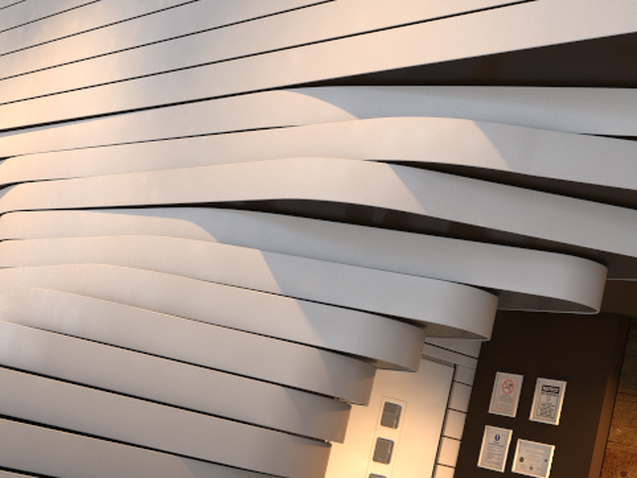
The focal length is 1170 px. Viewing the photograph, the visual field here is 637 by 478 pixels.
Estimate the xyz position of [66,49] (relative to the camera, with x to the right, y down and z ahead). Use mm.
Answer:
(-1492, -1130, 6851)

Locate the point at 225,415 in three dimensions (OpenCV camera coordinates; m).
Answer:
(-0.37, 0.70, 4.61)

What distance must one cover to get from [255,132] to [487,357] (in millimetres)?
3114

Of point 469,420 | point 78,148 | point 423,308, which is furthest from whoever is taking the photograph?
point 469,420

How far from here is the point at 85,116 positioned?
21.3ft

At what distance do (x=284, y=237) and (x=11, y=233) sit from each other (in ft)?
8.12

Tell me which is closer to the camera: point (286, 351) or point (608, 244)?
point (608, 244)

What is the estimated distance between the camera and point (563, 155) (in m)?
4.25

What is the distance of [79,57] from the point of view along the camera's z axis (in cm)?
668

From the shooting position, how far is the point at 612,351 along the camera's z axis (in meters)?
7.00

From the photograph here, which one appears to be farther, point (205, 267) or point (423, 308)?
point (205, 267)

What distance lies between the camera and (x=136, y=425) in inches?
174

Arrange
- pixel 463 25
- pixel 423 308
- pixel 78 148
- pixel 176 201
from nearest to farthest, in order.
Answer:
pixel 463 25, pixel 423 308, pixel 176 201, pixel 78 148

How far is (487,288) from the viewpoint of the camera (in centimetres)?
470

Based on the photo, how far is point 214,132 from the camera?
541cm

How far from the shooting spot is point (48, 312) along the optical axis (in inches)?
188

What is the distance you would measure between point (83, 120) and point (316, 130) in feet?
6.93

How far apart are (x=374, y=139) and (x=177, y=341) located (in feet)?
3.67

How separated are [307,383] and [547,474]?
9.45 ft

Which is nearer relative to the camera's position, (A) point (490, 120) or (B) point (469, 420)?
(A) point (490, 120)

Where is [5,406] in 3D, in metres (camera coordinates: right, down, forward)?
(-1.17, 0.63, 4.26)

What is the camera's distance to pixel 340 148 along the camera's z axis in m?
4.68

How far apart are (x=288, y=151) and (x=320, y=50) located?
436mm
